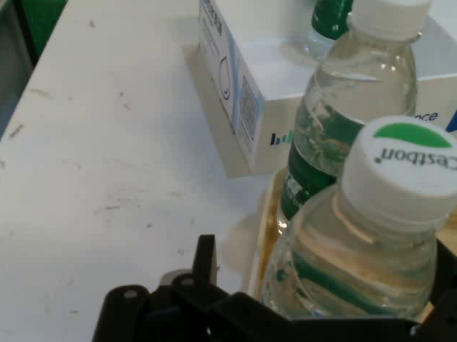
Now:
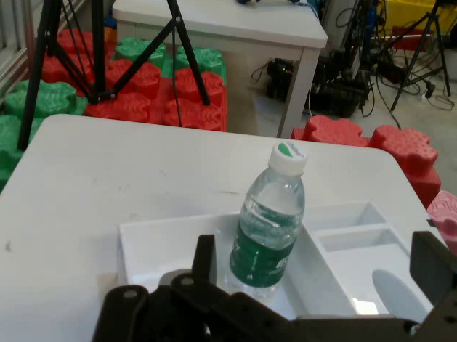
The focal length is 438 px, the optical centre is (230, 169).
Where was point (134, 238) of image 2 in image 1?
out of view
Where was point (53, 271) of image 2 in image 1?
[137, 38]
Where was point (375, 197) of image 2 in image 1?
out of view
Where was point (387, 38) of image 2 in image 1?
out of view
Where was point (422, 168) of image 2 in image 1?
out of view
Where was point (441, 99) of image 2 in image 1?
out of view
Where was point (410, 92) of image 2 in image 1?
out of view
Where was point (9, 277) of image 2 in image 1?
[98, 42]
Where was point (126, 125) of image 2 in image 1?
out of view
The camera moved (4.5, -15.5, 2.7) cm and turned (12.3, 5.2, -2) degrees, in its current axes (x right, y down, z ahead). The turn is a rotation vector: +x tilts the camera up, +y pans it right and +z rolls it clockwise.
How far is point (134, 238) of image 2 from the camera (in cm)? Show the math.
In image 1: out of view, so can't triangulate
Depth ≈ 44.7 cm
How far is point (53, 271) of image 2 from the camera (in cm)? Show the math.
In image 1: (137, 38)
Lens distortion: small
Corrected for the turn = (137, 38) rotated by (-12.3, -5.2, 2) degrees = (102, 130)
Disparity in y = 130 − 271 = -141 px
Pixels from centre = 130 − 169 = -39 px
Depth = (focal length × move down − pixels from centre × move ahead) / disparity = (438 × (-15.5) − (-39) × 2.7) / (-141) = (-6789 − (-105.3)) / (-141) = -6683.7 / (-141) = 47.4 cm
